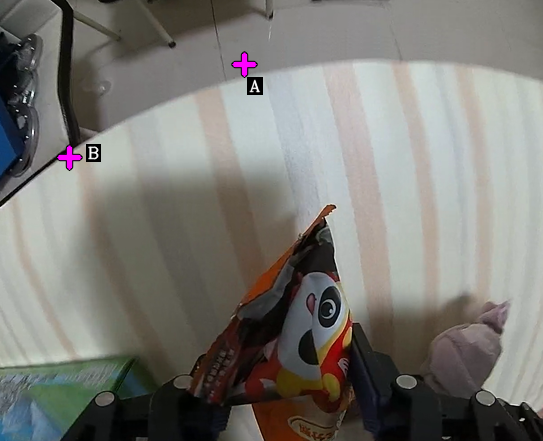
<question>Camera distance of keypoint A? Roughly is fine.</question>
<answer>Approximately 77 centimeters</answer>
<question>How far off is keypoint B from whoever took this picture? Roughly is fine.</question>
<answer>Approximately 12 centimeters</answer>
